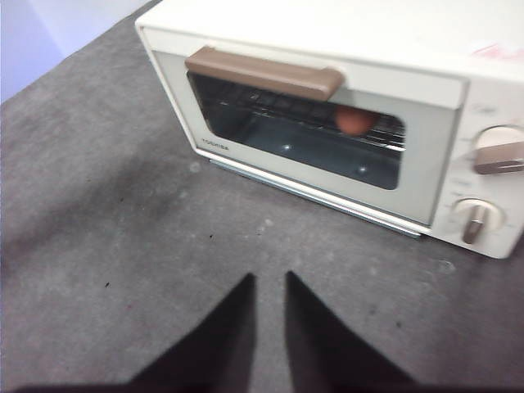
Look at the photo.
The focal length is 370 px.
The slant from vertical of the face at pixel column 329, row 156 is 89 deg.
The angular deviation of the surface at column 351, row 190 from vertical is 2 deg.
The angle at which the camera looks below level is 50 deg.
